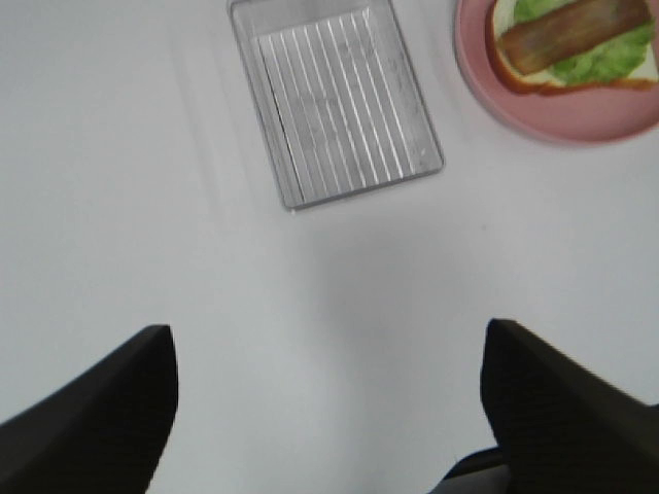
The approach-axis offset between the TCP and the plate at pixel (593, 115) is 34cm.
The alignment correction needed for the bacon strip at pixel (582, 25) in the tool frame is 22cm to the right and 8cm up.
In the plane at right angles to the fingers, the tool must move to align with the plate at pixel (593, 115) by 23cm to the right and 0cm up.
